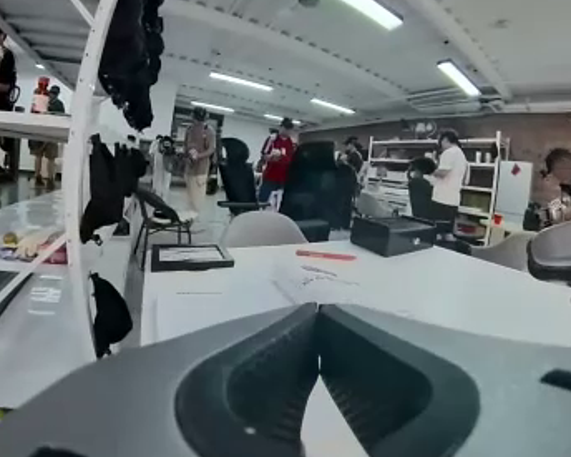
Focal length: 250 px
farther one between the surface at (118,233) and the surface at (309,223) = the surface at (118,233)
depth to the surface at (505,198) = 3.05 m
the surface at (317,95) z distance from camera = 4.49 m
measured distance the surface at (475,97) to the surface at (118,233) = 5.57 m
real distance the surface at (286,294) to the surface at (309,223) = 0.69 m
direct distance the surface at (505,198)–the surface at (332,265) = 4.18 m
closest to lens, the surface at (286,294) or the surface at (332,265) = the surface at (286,294)
